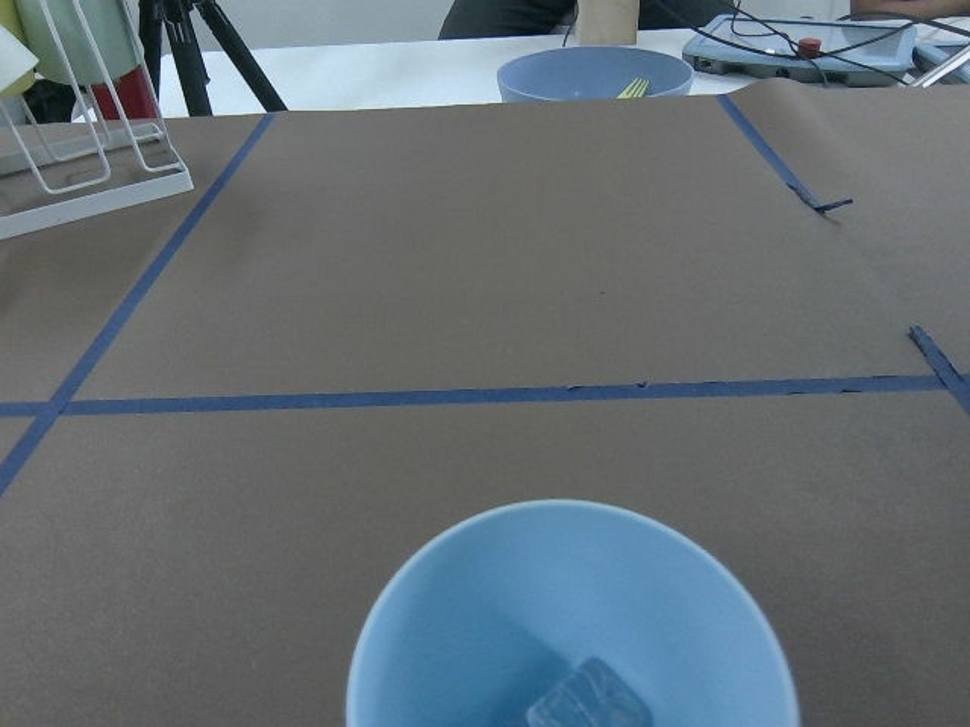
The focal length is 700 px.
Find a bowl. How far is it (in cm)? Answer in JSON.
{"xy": [540, 586], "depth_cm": 16.6}
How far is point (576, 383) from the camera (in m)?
0.32
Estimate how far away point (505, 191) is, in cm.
48.5
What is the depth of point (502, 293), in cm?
38.3
